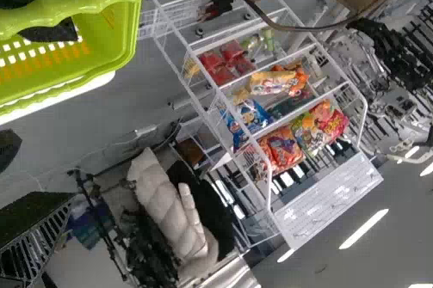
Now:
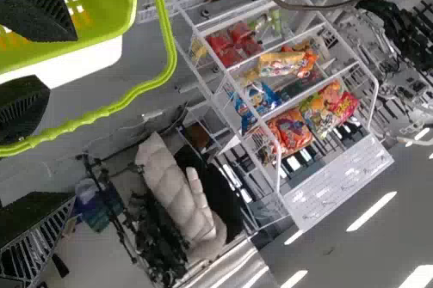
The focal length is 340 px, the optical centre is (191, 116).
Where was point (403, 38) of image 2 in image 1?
[393, 57]
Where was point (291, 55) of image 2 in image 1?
[282, 74]
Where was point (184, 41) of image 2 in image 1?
[178, 59]
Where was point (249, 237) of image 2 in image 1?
[241, 255]
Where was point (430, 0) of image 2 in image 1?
[419, 21]
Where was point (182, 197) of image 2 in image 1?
[174, 214]
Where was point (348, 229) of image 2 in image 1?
[340, 247]
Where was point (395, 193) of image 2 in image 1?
[387, 210]
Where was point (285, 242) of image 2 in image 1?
[277, 260]
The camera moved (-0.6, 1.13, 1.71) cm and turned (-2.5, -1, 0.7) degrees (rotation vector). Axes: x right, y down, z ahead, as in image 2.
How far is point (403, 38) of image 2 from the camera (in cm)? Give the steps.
Match in image 1: (393, 57)
Lens distortion: small
With the camera's turn undone = (393, 57) rotated by (2.5, 1, -0.7) degrees = (402, 38)
Shift in x = 402 - 403 = -1 px, too small to triangulate
Estimated depth ≈ 367.9 cm
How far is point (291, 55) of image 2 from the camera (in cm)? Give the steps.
Match in image 1: (282, 74)
Lens distortion: small
With the camera's turn undone = (282, 74) rotated by (2.5, 1, -0.7) degrees = (288, 57)
Shift in x = 288 - 291 = -3 px, too small to triangulate
Estimated depth ≈ 170.1 cm
